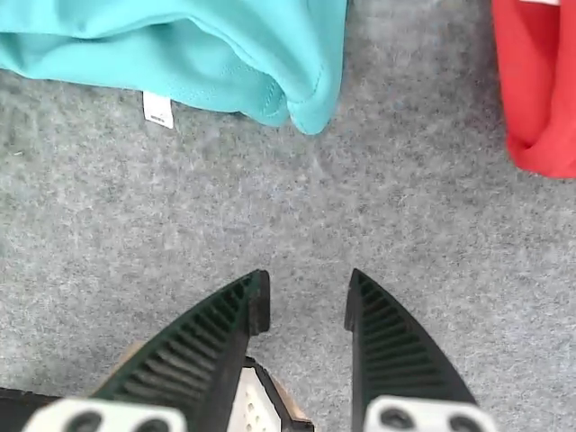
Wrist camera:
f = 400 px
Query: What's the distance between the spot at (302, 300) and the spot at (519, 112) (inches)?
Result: 5.6 inches
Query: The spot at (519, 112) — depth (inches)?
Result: 6.6 inches
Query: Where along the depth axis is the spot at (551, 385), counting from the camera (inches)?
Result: 10.2 inches
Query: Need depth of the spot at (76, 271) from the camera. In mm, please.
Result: 227 millimetres
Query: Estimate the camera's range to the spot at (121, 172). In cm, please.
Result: 20.6 centimetres
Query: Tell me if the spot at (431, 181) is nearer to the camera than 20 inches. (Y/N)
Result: Y
